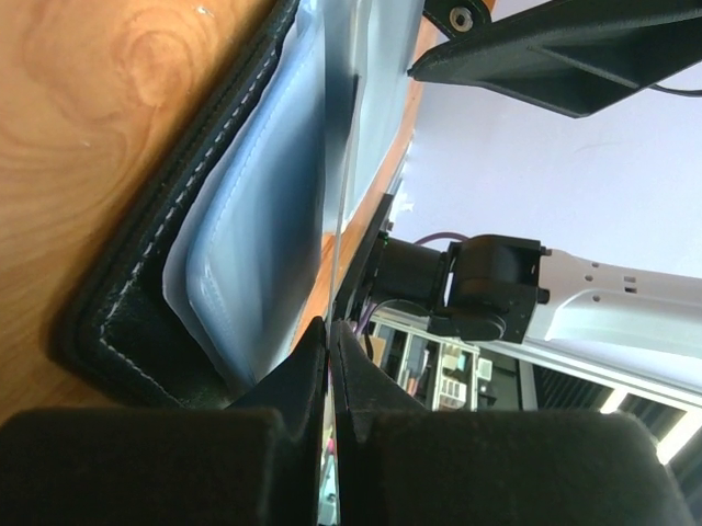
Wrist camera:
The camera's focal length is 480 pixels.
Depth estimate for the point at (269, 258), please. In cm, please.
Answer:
10 centimetres
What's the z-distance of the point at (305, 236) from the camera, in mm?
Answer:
130 millimetres
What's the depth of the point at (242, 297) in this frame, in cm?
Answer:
9 centimetres
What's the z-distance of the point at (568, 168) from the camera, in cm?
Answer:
66 centimetres
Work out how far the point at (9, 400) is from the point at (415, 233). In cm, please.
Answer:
73 centimetres
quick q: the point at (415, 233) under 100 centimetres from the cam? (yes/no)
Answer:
Yes
